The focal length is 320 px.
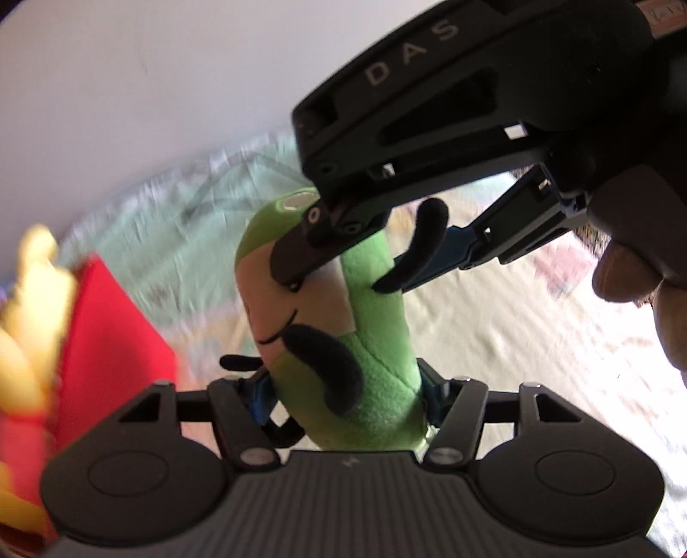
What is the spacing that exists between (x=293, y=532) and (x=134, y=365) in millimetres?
191

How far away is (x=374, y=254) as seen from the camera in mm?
117

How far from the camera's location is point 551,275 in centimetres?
27.5

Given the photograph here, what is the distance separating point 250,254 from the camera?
0.12 meters

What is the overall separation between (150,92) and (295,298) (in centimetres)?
54.0

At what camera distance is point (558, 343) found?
22.8 centimetres

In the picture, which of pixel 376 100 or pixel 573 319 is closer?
pixel 376 100

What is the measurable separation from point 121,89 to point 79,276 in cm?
44.8

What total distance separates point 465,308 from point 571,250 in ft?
0.53

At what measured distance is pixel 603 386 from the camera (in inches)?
7.65

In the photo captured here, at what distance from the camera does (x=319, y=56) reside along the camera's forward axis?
44.8 centimetres

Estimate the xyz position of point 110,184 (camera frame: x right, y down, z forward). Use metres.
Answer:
(-0.471, -0.196, 0.462)

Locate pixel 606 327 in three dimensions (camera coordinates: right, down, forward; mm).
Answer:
(236, 39, 228)

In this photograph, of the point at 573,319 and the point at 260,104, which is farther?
the point at 260,104

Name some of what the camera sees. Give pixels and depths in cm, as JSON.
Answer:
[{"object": "green plush pickle toy", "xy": [369, 344], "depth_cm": 10.7}]

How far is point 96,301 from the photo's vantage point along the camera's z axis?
0.15 m

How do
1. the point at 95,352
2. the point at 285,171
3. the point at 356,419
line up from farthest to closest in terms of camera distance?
the point at 285,171
the point at 95,352
the point at 356,419

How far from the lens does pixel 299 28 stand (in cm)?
39.9
